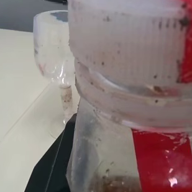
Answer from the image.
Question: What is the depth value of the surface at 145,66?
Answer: Approximately 60 mm.

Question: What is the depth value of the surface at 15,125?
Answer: Approximately 411 mm.

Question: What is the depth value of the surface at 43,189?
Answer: Approximately 63 mm.

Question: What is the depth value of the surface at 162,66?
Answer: Approximately 59 mm.

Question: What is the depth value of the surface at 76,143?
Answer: Approximately 69 mm.

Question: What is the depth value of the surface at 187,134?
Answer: Approximately 62 mm.

